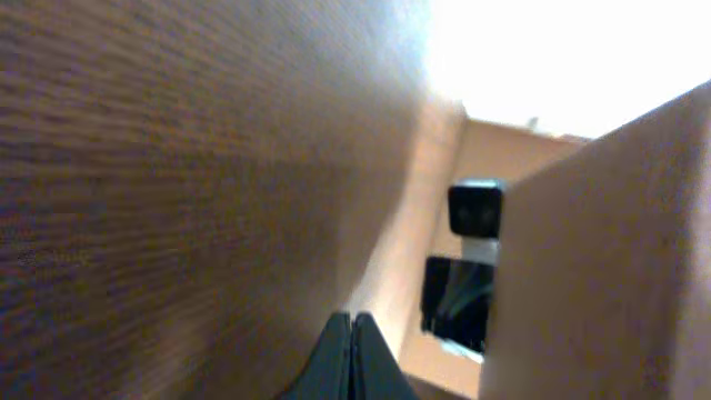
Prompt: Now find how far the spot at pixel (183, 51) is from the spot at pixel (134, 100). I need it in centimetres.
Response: Roughly 1.6cm.

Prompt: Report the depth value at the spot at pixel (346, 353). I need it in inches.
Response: It's about 3.0in away.

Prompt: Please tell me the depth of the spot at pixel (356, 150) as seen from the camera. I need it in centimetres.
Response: I'd say 19.1cm.

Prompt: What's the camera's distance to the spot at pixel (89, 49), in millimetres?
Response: Approximately 60mm.

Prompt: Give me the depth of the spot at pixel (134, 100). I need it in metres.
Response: It's about 0.070m away.

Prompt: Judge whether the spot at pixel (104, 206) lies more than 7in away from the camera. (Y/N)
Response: N

